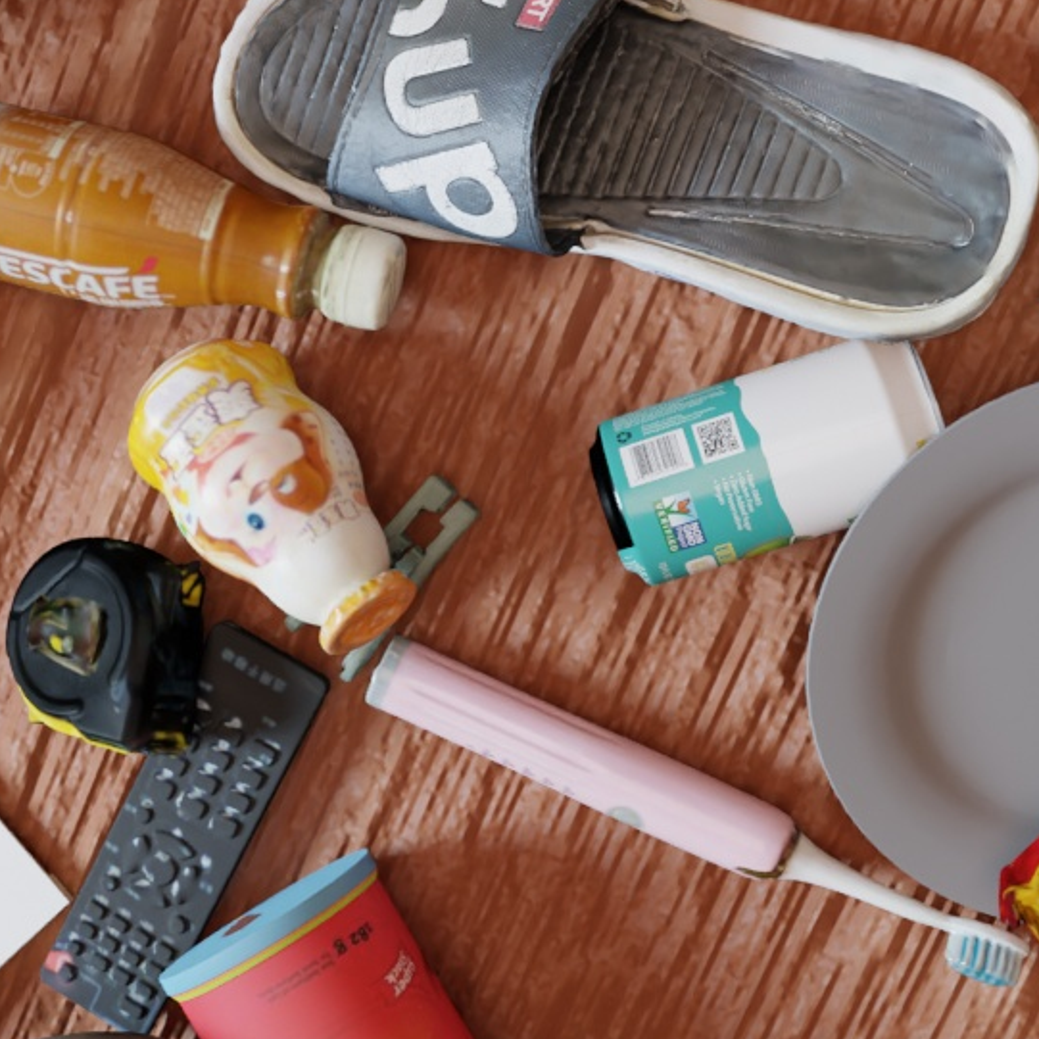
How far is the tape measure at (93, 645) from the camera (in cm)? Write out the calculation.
Edge pixels: (105, 538), (106, 748)
Physical size across the view ≈ 7.2 cm
Apparent size = √((106 − 105)² + (748 − 538)²) = 210 px
Focal length ≈ 1760 px
Distance = focal length × physical size ÷ apparent size = 1760 × 7.2 ÷ 210 = 60.3 cm
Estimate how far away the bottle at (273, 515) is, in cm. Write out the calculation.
Edge pixels: (166, 361), (383, 634)
Physical size across the view ≈ 11.4 cm
Apparent size = √((383 − 166)² + (634 − 361)²) = 349 px
Distance = focal length × physical size ÷ apparent size = 1760 × 11.4 ÷ 349 = 57.5 cm
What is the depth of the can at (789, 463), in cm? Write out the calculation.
Edge pixels: (602, 510), (937, 403)
Physical size across the view ≈ 10.9 cm
Apparent size = √((937 − 602)² + (510 − 403)²) = 352 px
Distance = focal length × physical size ÷ apparent size = 1760 × 10.9 ÷ 352 = 54.5 cm
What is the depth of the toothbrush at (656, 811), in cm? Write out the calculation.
Edge pixels: (376, 669), (1024, 961)
Physical size across the view ≈ 23.1 cm
Apparent size = √((1024 − 376)² + (961 − 669)²) = 711 px
Distance = focal length × physical size ÷ apparent size = 1760 × 23.1 ÷ 711 = 57.2 cm
